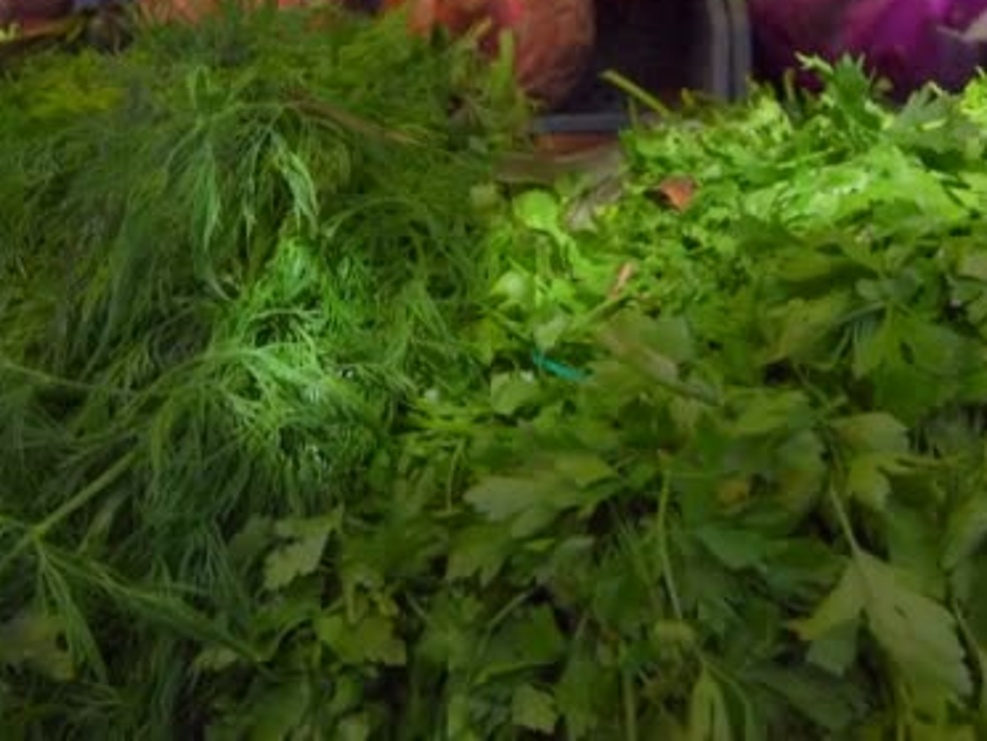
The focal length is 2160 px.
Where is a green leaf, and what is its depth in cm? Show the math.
Position in the image: (895, 630)
Endpoints: (837, 582), (972, 686)
Size in pixels = sqrt((972 - 837)^2 + (686 - 582)^2) = 170 px
Real size: about 5.9 cm
Distance from the camera = focal length * real size / size in pixels = 2160 * 5.9 / 170 = 75.0 cm
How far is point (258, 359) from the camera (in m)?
0.83
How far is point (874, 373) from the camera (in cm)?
80.3
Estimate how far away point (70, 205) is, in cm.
88.4
